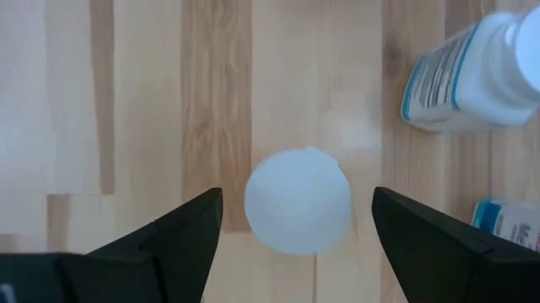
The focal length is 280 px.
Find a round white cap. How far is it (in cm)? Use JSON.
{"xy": [297, 199], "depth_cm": 11.3}
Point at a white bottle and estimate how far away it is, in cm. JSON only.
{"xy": [473, 87], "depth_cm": 12.3}
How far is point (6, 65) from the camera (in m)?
0.176
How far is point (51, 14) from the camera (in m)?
0.177
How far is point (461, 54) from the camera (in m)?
0.134
